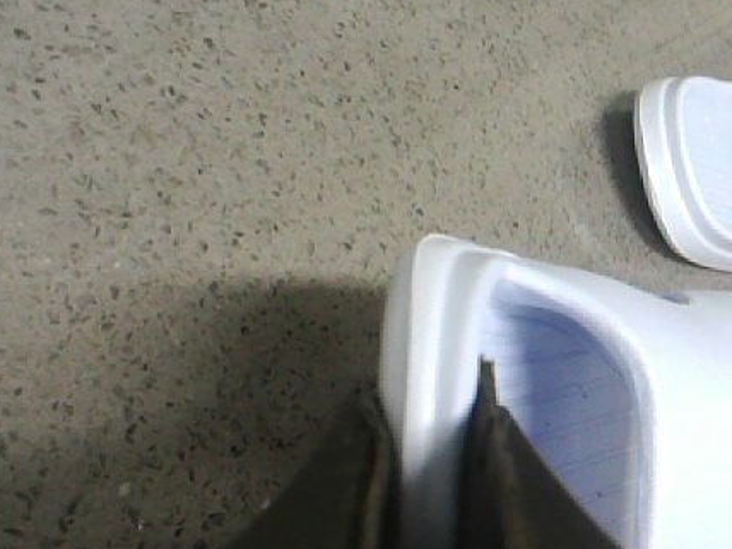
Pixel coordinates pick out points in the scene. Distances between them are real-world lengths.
### How long would a straight line from pixel (344, 206) to pixel (300, 21) be? No need to be exact. Write numbers in words.
six centimetres

### How long would a straight line from pixel (534, 322) to pixel (60, 55) be? No need to be exact. Write numbers in words.
twelve centimetres

### How long would a straight line from pixel (306, 245) to pixel (171, 212) be? No need to be exact. Write numbers in words.
four centimetres

### Pixel (171, 212) and pixel (686, 17): which one is nearer to the camera?
pixel (171, 212)

